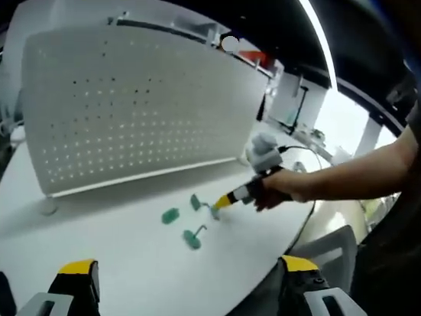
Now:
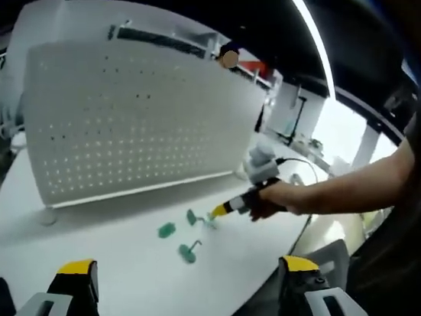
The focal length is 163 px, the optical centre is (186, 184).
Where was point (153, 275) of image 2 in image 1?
[156, 262]
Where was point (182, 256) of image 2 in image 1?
[186, 242]
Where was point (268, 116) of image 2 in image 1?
[270, 106]
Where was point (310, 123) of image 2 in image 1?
[312, 113]
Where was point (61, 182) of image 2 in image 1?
[61, 170]
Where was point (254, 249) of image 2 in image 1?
[260, 235]
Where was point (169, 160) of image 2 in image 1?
[171, 144]
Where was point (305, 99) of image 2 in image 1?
[307, 89]
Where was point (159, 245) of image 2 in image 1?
[162, 231]
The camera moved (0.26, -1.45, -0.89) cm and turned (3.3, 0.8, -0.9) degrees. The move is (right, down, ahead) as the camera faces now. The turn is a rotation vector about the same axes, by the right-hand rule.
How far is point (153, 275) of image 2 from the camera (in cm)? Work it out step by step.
In image 1: (156, 262)
Lens distortion: too large to triangulate
Depth by eye ≈ 26.3 cm
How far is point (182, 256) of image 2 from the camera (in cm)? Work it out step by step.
In image 1: (186, 242)
Lens distortion: too large to triangulate
Depth by eye ≈ 31.1 cm
